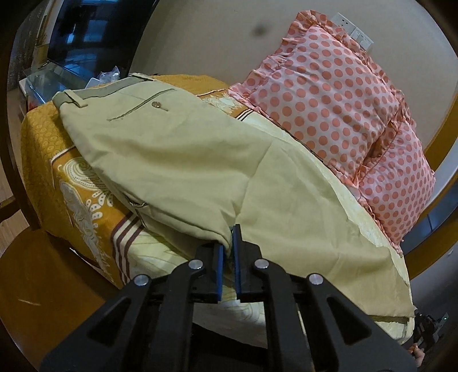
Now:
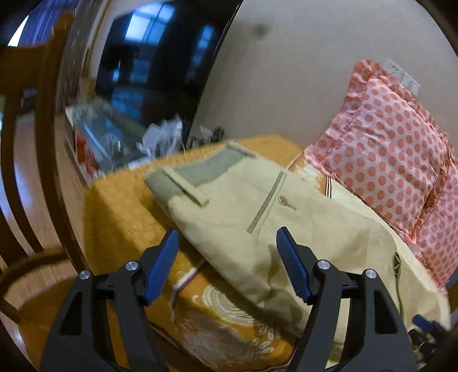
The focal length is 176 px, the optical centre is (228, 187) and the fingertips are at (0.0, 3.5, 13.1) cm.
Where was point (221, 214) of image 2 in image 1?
[93, 111]
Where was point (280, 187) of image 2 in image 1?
[159, 97]
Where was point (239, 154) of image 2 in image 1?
[138, 80]
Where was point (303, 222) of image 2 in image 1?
[170, 119]
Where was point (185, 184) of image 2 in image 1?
[75, 97]
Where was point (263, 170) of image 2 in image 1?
[154, 87]
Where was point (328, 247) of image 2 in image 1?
[191, 137]
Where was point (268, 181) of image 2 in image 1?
[149, 93]
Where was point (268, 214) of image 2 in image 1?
[133, 111]
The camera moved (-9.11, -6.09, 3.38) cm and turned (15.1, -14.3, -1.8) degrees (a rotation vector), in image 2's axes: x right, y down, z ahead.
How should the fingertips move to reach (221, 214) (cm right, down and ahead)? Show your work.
Same point in image 1: (93, 111)
Lens distortion: too large to triangulate
Estimated depth ~ 13.4 cm
Right of the camera = (x - centre x) * depth / focal length = (221 - 228) * 13.4 / 176 = -0.5 cm
Down from the camera = (y - centre y) * depth / focal length = (214 - 187) * 13.4 / 176 = 2.1 cm
Offset = (right, down, depth) - fingertips = (-0.5, 2.1, 13.4) - (0.0, 3.5, 13.1) = (-0.5, -1.4, 0.3) cm
Between the fingers? maybe
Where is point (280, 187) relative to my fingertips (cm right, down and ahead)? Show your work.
Same point in image 1: (159, 97)
Lens distortion: too large to triangulate
Estimated depth ~ 19.8 cm
Right of the camera ~ 6.0 cm
Down from the camera ~ -0.1 cm
Offset = (right, down, depth) - fingertips = (6.0, -0.1, 19.8) - (0.0, 3.5, 13.1) = (6.0, -3.6, 6.7) cm
Between the fingers? no
